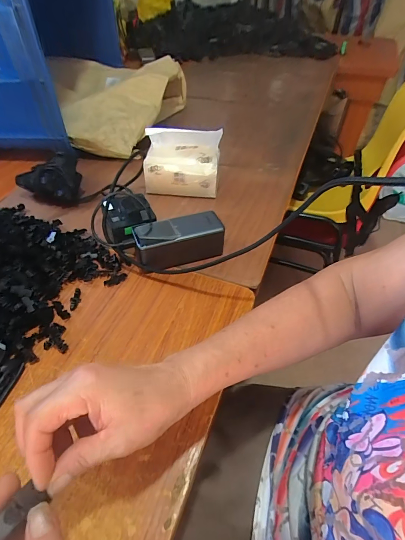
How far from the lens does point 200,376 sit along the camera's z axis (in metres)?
0.251

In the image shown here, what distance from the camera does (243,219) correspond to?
56.7cm

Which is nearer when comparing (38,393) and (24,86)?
(38,393)

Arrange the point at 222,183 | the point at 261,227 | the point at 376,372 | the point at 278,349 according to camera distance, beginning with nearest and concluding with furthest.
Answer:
the point at 376,372 → the point at 278,349 → the point at 261,227 → the point at 222,183

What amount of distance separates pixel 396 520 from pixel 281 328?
6.08 inches

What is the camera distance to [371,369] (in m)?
0.256

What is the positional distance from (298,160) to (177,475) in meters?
0.668

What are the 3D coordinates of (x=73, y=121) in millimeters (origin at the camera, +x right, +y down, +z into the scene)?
(-266, -302, 660)

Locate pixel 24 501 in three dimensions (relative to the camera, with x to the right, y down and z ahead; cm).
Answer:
(-12.0, 15.6, 19.4)

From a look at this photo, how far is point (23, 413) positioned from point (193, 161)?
0.477m

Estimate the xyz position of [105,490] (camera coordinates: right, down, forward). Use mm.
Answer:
(-89, 202, 267)

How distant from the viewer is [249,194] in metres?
0.621

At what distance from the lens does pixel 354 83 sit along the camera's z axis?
4.454ft

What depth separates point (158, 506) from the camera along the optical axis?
10.29 inches

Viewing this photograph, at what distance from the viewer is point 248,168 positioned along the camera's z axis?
0.693 meters

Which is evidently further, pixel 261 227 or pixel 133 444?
pixel 261 227

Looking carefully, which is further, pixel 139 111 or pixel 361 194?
pixel 361 194

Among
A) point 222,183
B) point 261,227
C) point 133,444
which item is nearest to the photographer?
point 133,444

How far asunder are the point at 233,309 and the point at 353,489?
0.242 m

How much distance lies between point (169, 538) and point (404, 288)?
0.290 metres

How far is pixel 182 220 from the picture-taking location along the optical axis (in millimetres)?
467

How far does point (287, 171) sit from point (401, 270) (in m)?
0.464

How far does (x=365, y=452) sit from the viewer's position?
21.6 centimetres
